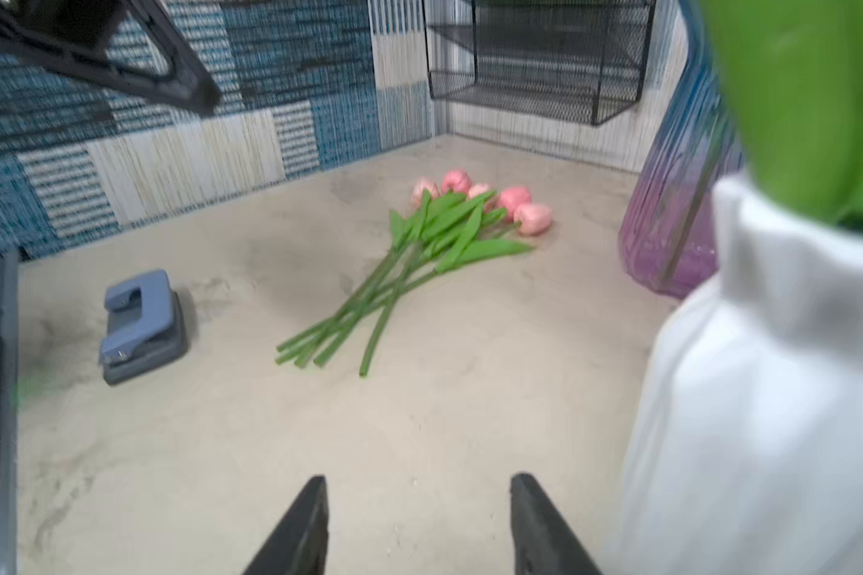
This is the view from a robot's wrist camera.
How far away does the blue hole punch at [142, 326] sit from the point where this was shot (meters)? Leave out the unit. 0.319
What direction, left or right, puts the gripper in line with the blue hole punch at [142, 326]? left
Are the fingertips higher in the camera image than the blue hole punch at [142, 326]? no
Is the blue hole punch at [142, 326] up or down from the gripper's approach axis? down
